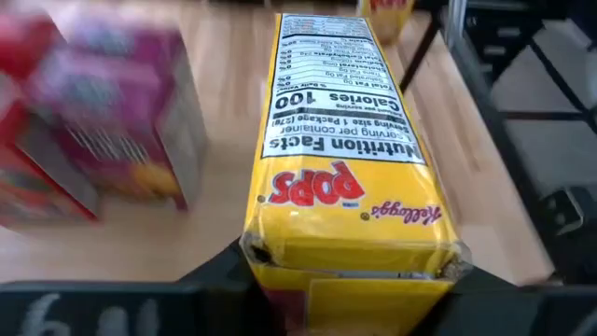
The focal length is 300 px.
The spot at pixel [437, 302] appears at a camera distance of 2.4 inches.
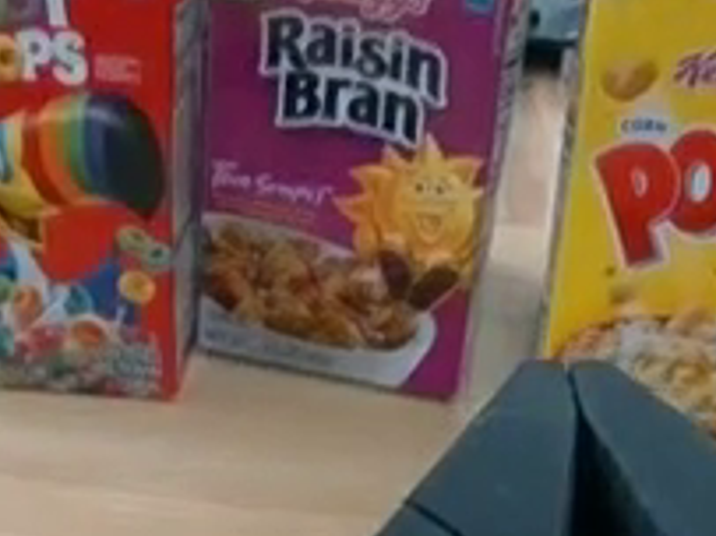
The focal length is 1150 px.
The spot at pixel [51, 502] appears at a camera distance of 10.8 inches.
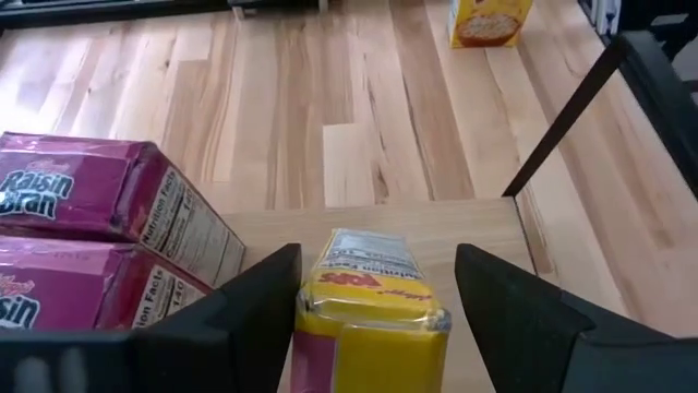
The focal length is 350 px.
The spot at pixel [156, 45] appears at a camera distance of 16.8 inches.
